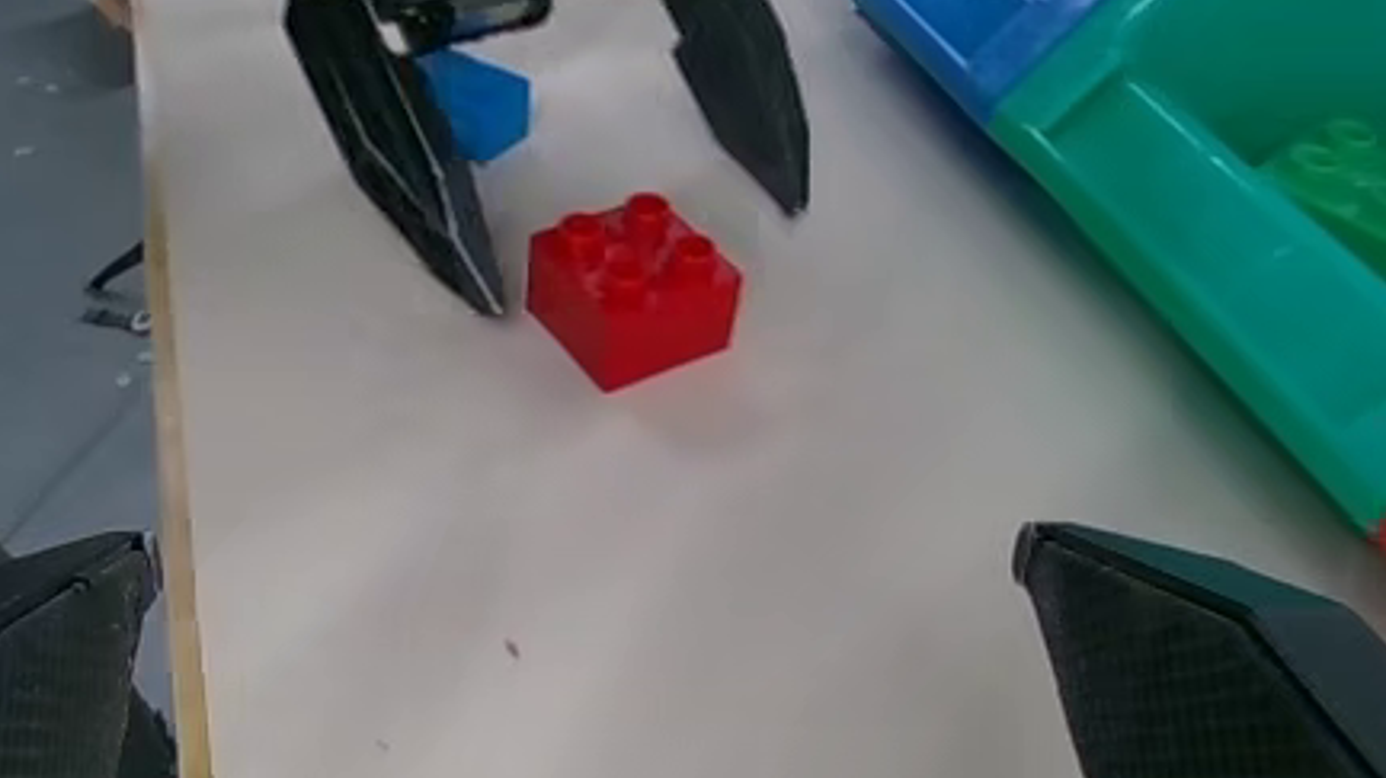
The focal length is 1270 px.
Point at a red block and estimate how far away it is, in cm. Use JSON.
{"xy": [635, 292], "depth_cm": 23.8}
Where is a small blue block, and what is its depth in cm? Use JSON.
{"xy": [484, 100], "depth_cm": 28.7}
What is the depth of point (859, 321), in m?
0.27
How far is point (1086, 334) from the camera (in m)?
0.27
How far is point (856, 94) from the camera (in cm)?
33.2
